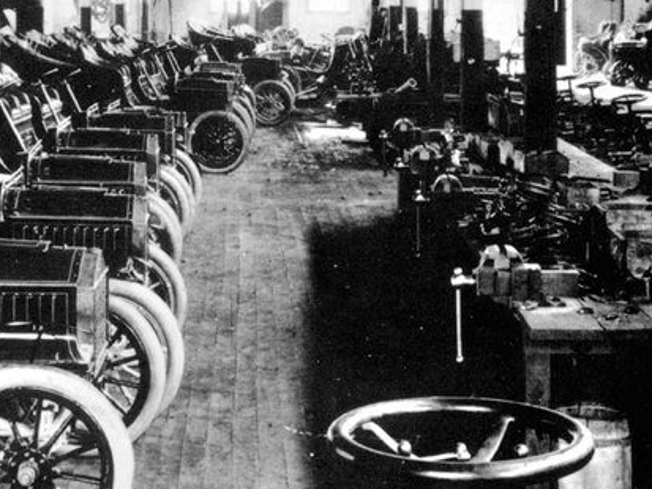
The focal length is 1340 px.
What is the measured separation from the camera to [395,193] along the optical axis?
42.7 feet

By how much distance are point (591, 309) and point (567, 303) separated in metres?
0.11

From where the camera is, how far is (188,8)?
3993 centimetres

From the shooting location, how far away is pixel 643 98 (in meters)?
16.6

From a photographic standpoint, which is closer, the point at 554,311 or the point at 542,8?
the point at 554,311

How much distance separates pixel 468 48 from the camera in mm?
13814

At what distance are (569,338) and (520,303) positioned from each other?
427mm

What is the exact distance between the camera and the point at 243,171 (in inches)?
565

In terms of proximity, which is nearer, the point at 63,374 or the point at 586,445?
the point at 586,445

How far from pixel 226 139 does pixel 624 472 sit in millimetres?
9522

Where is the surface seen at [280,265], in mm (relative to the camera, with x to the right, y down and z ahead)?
(-321, 146, 9342)

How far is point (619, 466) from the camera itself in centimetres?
466

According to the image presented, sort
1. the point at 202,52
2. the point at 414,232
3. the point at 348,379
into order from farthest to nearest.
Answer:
the point at 202,52 → the point at 414,232 → the point at 348,379

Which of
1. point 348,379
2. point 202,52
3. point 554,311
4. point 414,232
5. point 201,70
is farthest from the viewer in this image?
point 202,52

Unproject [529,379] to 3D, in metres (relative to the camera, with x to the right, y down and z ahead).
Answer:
(0.70, 0.46, 4.79)

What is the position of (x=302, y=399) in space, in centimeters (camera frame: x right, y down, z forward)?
(-11, 71, 623)

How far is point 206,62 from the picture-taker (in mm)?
16254

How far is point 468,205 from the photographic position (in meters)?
8.39

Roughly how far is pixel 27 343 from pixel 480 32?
33.8ft

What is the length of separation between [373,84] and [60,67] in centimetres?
822

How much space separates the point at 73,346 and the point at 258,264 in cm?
491

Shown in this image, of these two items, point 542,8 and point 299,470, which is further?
point 542,8

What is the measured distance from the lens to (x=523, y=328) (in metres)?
4.88
